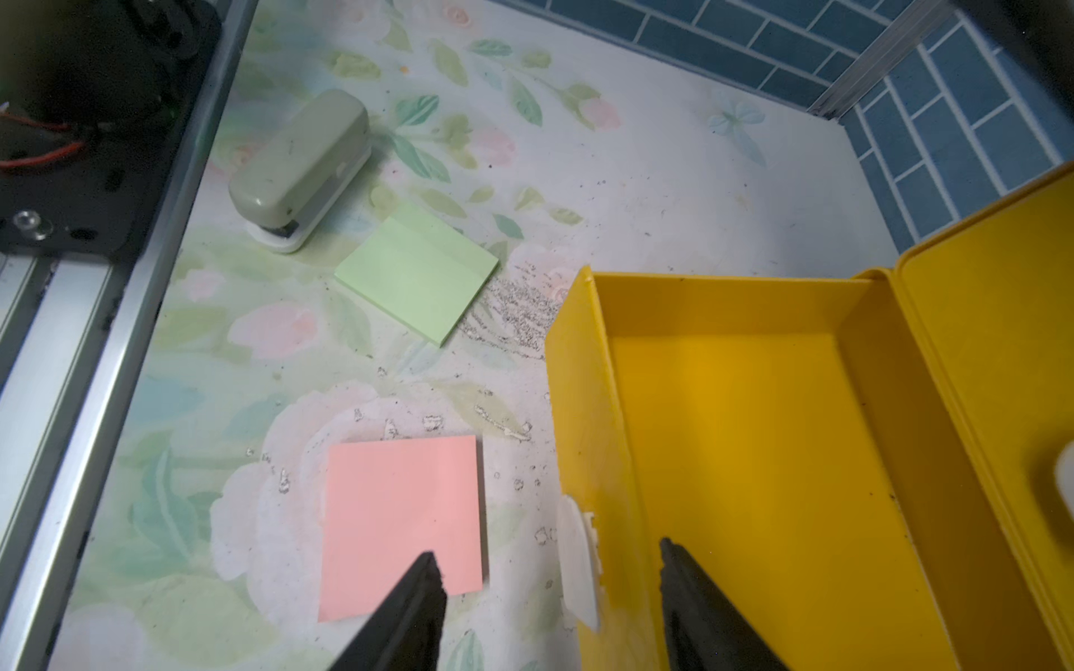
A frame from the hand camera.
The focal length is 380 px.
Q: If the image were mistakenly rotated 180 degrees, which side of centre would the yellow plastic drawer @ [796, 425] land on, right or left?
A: Left
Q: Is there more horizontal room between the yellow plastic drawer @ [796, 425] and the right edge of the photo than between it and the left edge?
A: No
